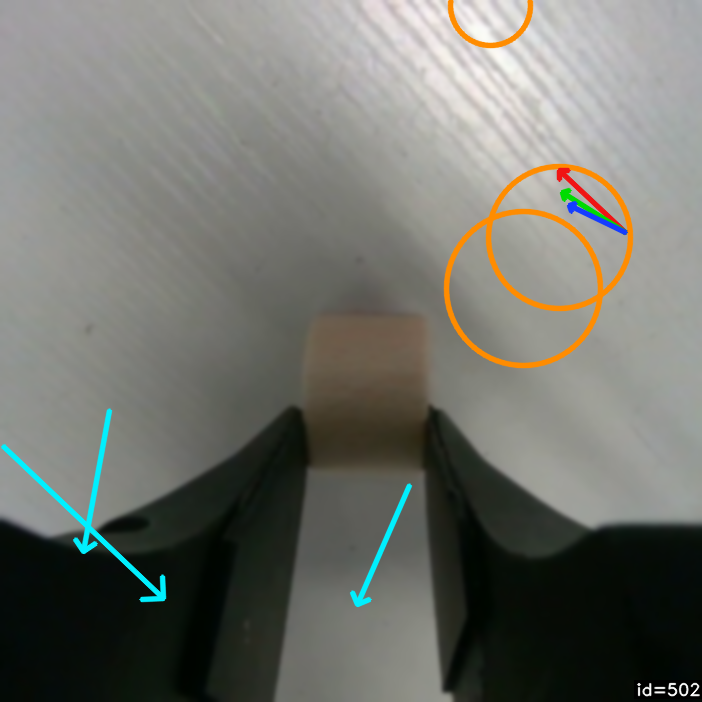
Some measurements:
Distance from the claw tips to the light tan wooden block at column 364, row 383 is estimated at 22mm.
